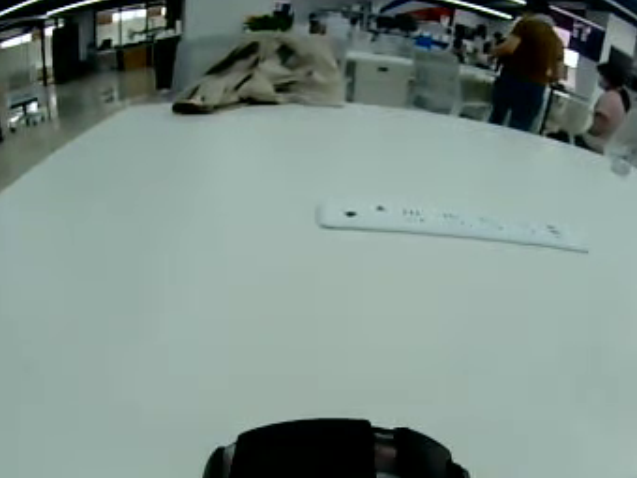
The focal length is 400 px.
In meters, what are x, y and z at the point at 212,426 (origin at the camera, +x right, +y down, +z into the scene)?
(-0.054, 0.089, 0.174)

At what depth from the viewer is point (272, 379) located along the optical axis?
7.96 inches

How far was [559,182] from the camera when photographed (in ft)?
1.877

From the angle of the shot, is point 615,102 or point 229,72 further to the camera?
point 615,102

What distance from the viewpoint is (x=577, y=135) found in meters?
2.503

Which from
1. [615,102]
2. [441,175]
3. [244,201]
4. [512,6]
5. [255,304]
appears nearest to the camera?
[255,304]

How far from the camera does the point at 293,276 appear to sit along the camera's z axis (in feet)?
0.933

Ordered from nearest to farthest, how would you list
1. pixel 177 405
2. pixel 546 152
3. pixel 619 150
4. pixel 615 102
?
1. pixel 177 405
2. pixel 546 152
3. pixel 615 102
4. pixel 619 150

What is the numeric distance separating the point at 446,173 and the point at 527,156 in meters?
0.299

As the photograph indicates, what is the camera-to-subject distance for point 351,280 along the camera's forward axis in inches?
11.22

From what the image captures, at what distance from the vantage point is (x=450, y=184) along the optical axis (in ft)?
1.566

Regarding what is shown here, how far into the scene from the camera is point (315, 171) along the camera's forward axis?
47.1 cm

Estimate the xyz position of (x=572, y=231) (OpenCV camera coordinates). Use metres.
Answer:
(0.300, -0.021, 0.407)

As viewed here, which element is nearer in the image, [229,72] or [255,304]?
[255,304]

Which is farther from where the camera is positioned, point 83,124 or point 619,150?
point 83,124

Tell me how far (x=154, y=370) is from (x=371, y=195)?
28.9 cm

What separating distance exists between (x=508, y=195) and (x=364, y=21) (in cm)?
629.1

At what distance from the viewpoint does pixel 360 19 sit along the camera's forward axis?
569.5 centimetres

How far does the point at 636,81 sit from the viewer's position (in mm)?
3013

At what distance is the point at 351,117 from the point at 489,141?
280 millimetres

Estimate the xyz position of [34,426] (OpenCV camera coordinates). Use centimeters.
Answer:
(-15.9, 9.1, 15.8)

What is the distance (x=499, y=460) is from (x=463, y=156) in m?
0.523

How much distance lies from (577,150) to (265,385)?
1.023 metres
